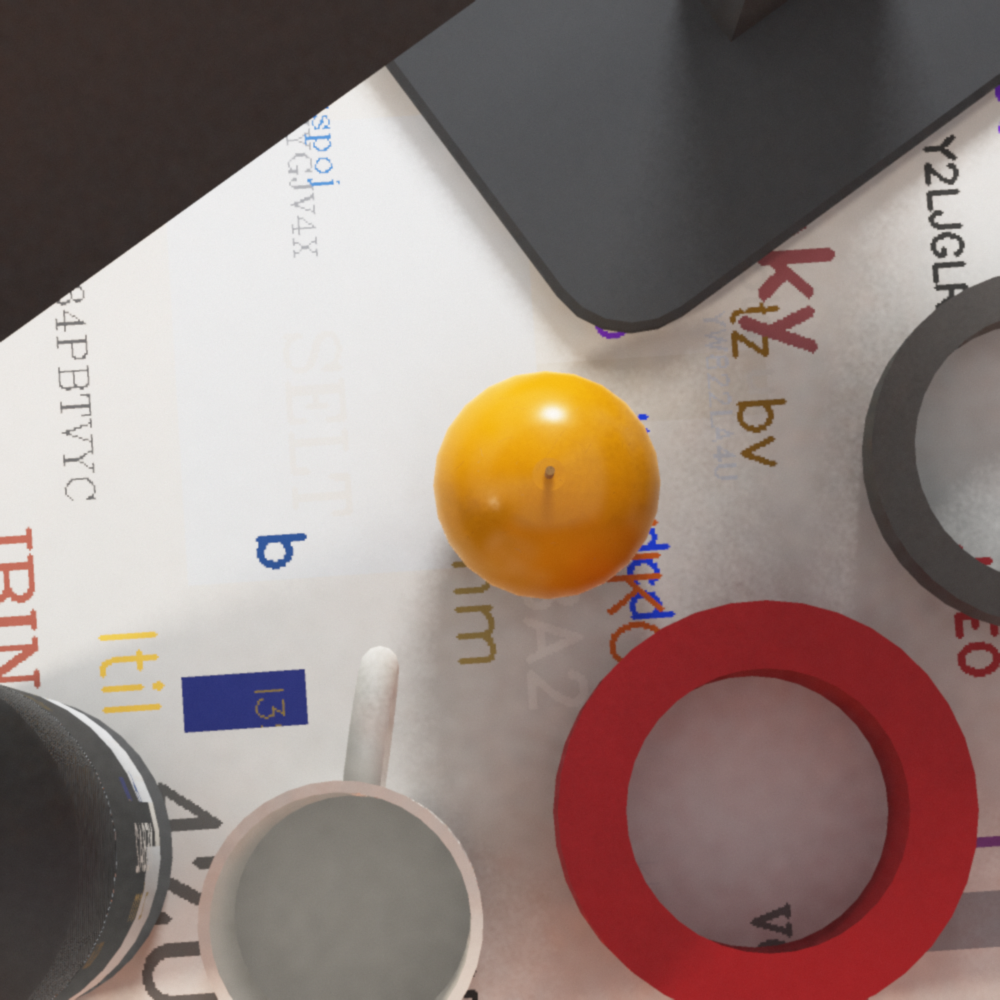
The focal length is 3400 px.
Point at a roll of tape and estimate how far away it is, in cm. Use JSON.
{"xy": [900, 747], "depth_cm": 91.0}
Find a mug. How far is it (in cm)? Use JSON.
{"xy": [343, 883], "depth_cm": 94.9}
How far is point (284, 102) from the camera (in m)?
0.794
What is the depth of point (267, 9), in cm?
70.6
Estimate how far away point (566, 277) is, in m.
0.960
